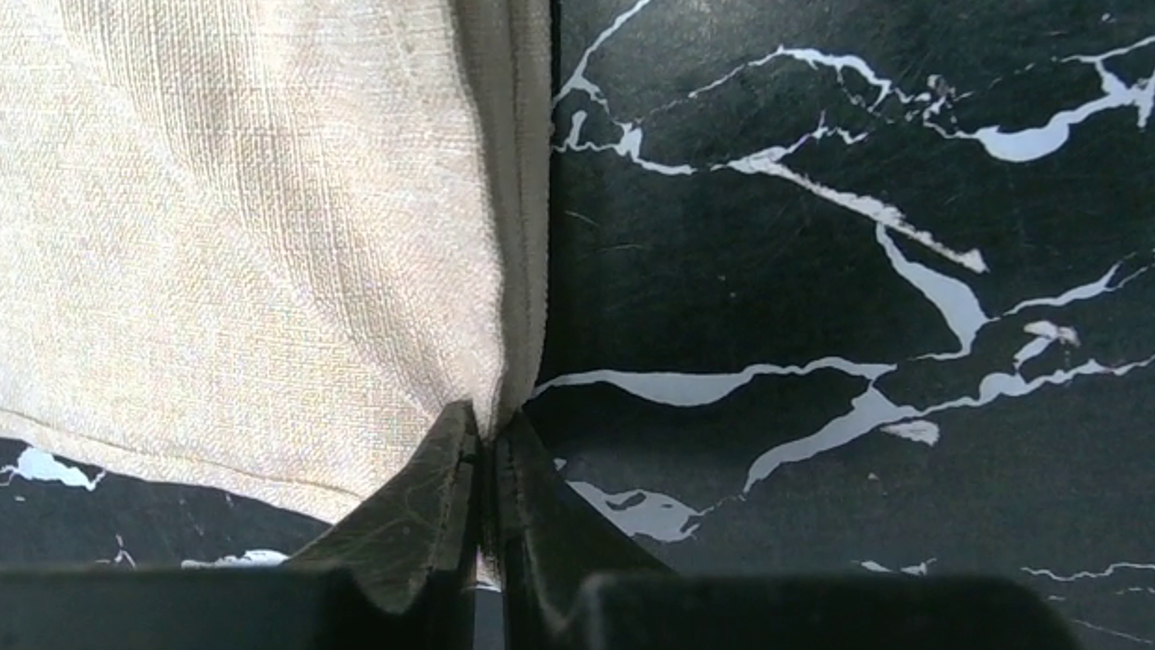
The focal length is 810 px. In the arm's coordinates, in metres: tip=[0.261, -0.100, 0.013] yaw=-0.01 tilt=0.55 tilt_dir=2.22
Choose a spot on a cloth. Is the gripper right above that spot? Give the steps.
Cloth: at (139, 101)
Spot straight below the gripper: (489, 419)
Gap right in the image ~ -0.065 m
Gap up in the image ~ 0.055 m
Image right, in the arm's axes = (cos(yaw), sin(yaw)) = (cos(-0.01), sin(-0.01)) = (1.000, -0.010)
Image up, in the arm's axes = (-sin(yaw), cos(yaw)) = (0.010, 1.000)
Move = gap right * image right + gap up * image up = -0.065 * (1.000, -0.010) + 0.055 * (0.010, 1.000) = (-0.064, 0.056) m
Target = tip + move = (0.261, -0.100) + (-0.064, 0.056) = (0.197, -0.044) m
Length of the move = sqrt((-0.064)**2 + 0.056**2) = 0.085 m
Lined up (within 0.02 m)? 0.085 >= 0.02, so no
